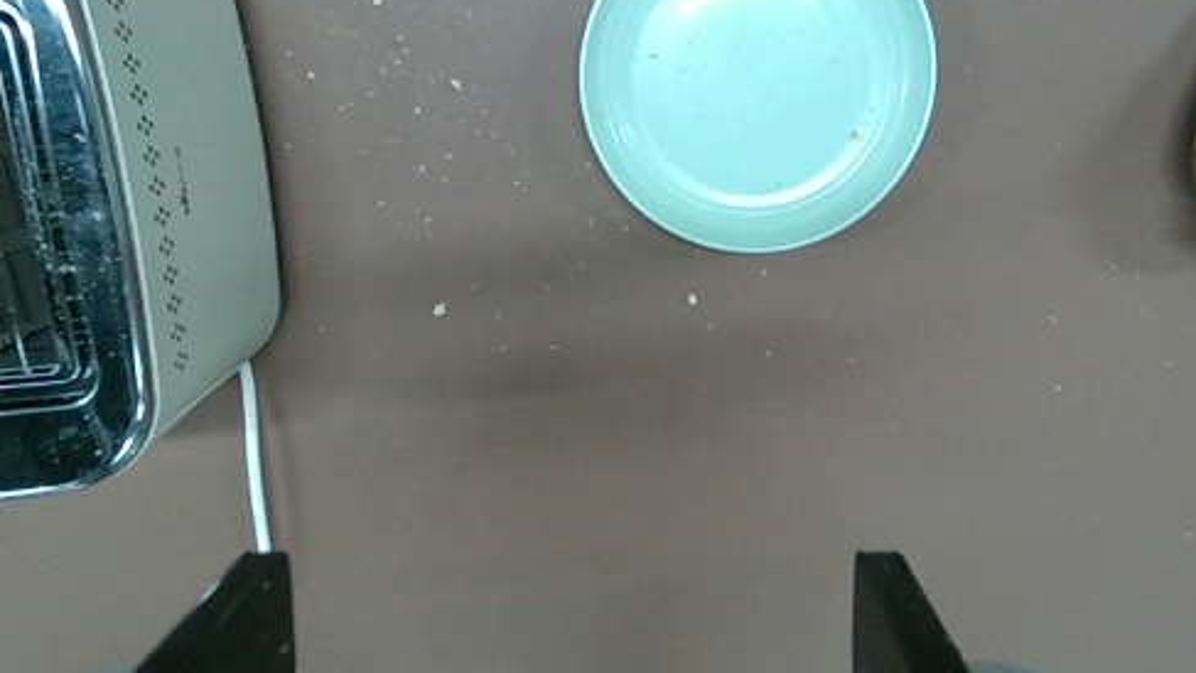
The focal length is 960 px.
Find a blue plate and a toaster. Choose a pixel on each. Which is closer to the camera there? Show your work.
Blue plate: at (757, 60), depth ≈ 54.2 cm
Toaster: at (47, 60), depth ≈ 36.0 cm
Depths: 36.0 < 54.2
Closer to the camera: toaster
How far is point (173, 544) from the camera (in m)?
0.595
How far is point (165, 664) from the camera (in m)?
0.116
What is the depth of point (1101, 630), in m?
0.624
